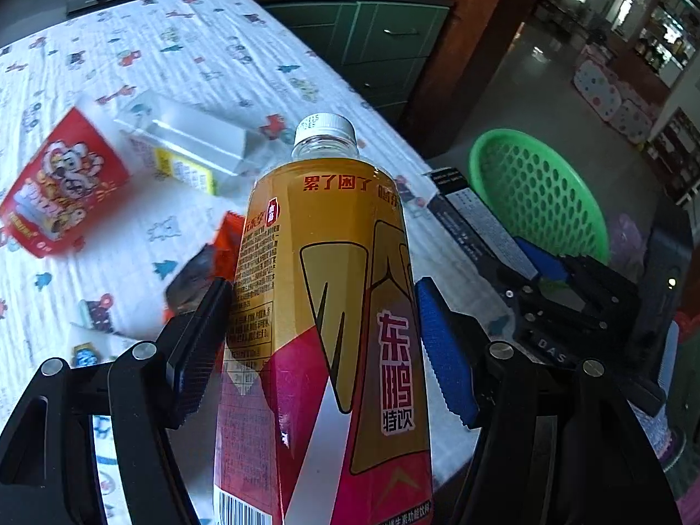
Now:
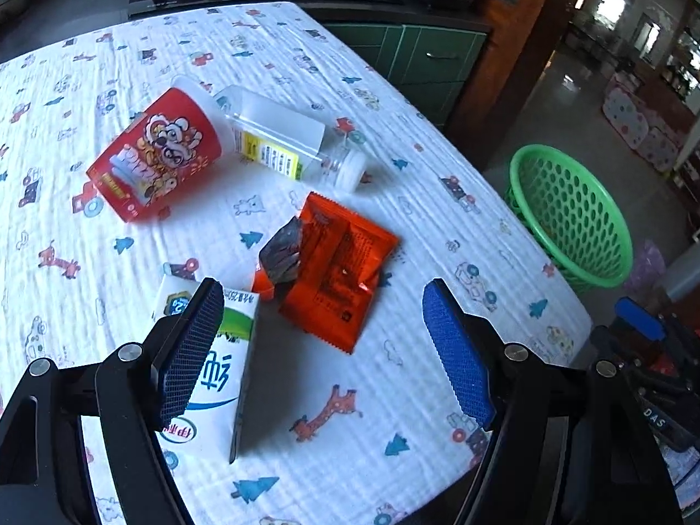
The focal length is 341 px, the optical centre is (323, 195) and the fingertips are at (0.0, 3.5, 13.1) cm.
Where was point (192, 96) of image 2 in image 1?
[90, 116]
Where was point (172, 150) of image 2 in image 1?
[72, 181]
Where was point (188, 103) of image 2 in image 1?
[86, 125]
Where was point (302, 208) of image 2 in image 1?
[218, 231]
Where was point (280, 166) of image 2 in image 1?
[195, 182]
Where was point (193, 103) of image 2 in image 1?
[91, 126]
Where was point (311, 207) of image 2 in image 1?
[227, 230]
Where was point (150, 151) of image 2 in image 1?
[51, 184]
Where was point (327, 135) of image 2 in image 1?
[251, 139]
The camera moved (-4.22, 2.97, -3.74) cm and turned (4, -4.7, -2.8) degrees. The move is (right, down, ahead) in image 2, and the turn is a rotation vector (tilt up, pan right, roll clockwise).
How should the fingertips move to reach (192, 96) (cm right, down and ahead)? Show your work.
Match in image 1: (90, 116)
Lens distortion: too large to triangulate
Depth ≈ 24.9 cm
Right of the camera ≈ -10.4 cm
Down from the camera ≈ -7.9 cm
Offset = (right, down, depth) - fingertips = (-10.4, -7.9, 24.9) - (0.0, 3.5, 13.1) = (-10.4, -11.4, 11.8) cm
Would closing now pinch that exact spot? no
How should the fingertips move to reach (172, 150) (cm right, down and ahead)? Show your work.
Match in image 1: (72, 181)
Lens distortion: too large to triangulate
Depth ≈ 24.1 cm
Right of the camera ≈ -11.5 cm
Down from the camera ≈ -3.4 cm
Offset = (right, down, depth) - fingertips = (-11.5, -3.4, 24.1) - (0.0, 3.5, 13.1) = (-11.5, -6.9, 11.0) cm
Would closing now pinch that exact spot? no
